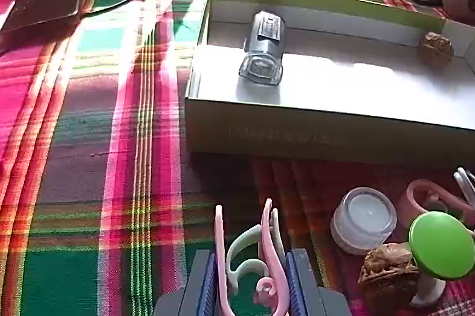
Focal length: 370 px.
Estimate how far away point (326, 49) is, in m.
0.275
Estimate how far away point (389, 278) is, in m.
0.128
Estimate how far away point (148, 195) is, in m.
0.177
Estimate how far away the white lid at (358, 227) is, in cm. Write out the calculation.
Actual span: about 3.2 cm
Edge pixels: (343, 251), (382, 193)
Apparent span = sqrt((382 - 343)^2 + (251 - 193)^2) = 70 px
Distance from the camera = focal length * actual span / apparent span = 370 * 3.2 / 70 = 16.9 cm
